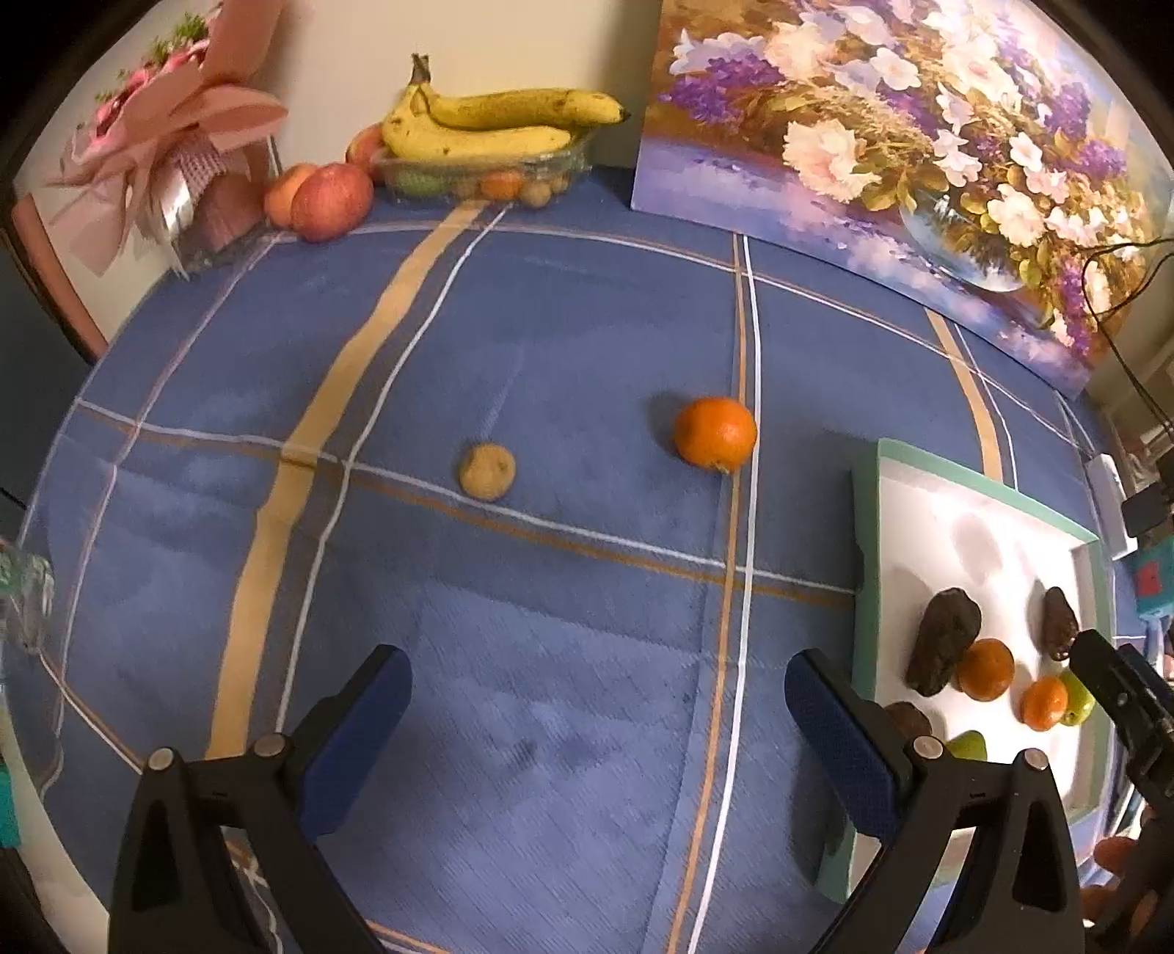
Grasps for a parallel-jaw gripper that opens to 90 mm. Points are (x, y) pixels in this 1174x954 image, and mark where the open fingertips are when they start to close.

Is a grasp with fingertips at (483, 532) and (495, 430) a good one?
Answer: Yes

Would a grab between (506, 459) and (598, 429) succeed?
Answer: No

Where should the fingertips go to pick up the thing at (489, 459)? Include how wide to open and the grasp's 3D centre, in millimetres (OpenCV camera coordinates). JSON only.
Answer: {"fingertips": [[440, 493], [537, 463]], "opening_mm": 47, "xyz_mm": [-48, -18, 202]}

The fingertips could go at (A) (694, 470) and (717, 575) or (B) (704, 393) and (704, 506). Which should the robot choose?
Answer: B

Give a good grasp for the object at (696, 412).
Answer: [[657, 425], [758, 465]]

